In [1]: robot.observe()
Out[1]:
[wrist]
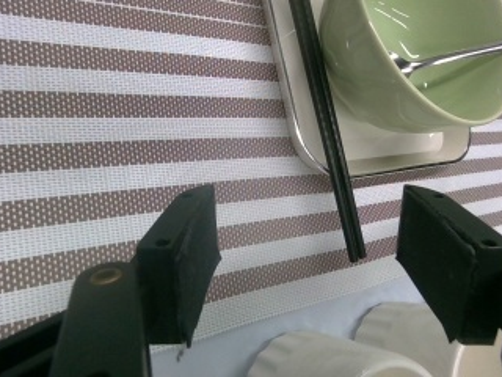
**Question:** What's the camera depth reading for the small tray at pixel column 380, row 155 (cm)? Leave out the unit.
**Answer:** 21.8

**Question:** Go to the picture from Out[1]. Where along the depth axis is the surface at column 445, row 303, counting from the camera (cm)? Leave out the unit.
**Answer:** 7.8

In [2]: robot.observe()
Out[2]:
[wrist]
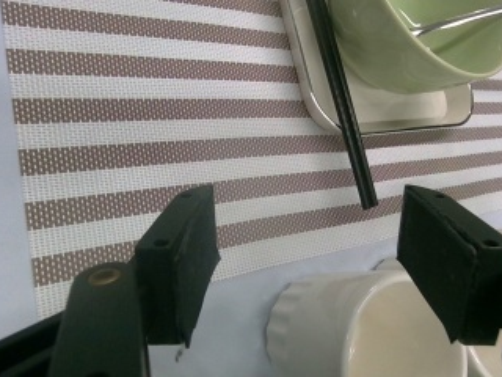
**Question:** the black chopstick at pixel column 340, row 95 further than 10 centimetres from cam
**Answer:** Yes

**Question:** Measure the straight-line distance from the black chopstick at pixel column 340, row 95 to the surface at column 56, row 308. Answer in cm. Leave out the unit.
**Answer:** 17.1

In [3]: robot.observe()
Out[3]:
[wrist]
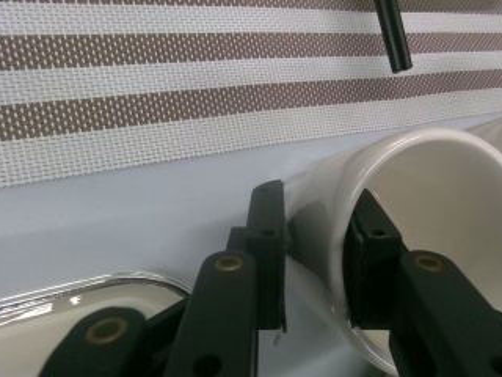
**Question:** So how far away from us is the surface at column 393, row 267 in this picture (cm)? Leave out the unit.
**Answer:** 7.3

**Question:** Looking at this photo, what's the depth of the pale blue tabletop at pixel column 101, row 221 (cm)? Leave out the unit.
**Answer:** 12.2

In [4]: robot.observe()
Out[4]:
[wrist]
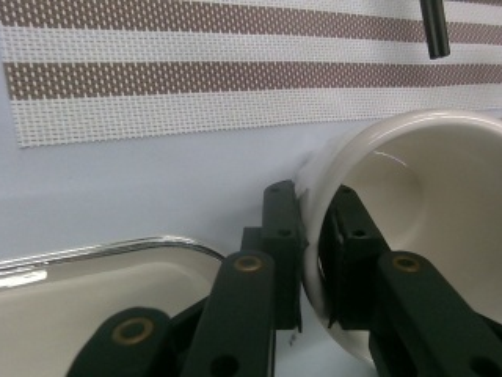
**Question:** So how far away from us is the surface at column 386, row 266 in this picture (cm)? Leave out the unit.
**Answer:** 6.9

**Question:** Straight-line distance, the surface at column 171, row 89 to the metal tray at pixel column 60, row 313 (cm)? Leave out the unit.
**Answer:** 8.2

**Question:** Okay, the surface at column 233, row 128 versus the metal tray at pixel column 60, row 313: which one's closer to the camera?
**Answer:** metal tray at pixel column 60, row 313

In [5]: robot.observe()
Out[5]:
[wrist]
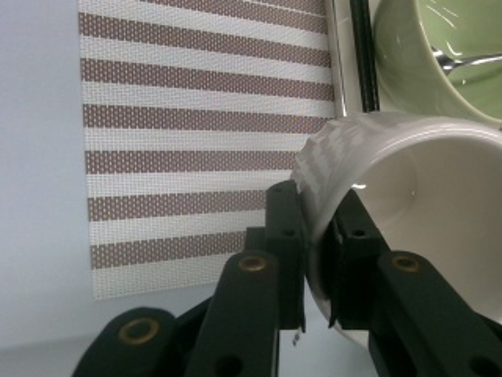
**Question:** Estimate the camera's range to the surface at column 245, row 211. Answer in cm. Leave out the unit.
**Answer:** 19.5

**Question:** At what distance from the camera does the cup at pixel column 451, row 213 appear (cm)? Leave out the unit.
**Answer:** 15.0

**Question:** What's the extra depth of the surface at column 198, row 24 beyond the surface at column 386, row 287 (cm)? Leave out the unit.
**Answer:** 12.6

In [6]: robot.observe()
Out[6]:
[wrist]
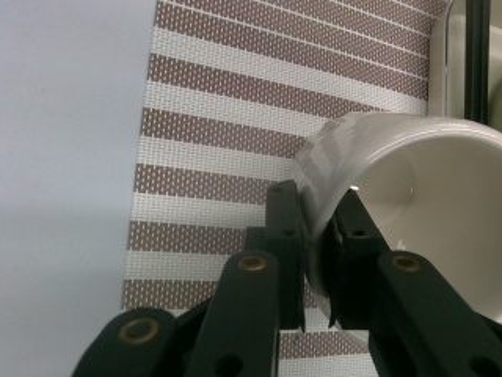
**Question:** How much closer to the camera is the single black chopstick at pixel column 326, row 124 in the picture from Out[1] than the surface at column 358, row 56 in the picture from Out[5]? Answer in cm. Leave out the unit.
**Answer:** 2.8

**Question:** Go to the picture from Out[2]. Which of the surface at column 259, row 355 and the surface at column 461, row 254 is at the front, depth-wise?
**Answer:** surface at column 461, row 254

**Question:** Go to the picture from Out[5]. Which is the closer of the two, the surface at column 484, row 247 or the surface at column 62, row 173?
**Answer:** surface at column 484, row 247

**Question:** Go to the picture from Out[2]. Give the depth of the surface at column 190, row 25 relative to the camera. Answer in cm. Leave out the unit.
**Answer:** 18.9

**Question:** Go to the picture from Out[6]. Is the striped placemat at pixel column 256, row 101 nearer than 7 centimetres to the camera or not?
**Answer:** No

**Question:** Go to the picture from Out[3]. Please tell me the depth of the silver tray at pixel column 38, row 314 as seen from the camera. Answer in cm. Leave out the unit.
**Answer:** 11.2

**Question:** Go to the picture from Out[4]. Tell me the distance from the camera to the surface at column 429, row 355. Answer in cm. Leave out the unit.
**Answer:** 4.9

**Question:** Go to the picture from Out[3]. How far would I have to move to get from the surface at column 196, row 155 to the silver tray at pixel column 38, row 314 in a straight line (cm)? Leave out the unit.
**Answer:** 7.4

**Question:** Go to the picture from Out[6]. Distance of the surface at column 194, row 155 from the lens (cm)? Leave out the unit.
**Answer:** 14.5

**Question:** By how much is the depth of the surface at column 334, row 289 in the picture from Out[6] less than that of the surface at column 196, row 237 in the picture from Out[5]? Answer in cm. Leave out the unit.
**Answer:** 10.3

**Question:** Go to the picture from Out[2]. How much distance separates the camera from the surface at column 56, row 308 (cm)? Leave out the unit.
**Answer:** 14.2

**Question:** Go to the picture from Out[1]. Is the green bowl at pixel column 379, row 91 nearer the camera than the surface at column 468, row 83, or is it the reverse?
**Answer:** green bowl at pixel column 379, row 91

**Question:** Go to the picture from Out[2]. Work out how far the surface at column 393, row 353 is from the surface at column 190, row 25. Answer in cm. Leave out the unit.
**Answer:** 19.9

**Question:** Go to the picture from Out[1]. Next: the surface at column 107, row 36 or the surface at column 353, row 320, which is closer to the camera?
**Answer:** surface at column 107, row 36

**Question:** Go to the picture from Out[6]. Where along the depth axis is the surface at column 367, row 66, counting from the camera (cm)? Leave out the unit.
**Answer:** 17.1

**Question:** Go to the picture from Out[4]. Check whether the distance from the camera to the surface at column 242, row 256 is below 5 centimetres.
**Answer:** No

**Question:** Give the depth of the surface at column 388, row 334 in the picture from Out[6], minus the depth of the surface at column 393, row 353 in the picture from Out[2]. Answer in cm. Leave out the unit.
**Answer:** -8.9

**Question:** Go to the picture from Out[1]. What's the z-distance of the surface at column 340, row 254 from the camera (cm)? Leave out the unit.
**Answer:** 19.5

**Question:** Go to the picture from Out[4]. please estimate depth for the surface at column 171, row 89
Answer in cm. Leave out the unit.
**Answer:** 12.5

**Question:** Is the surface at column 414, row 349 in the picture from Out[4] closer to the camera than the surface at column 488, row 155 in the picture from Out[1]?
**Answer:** Yes

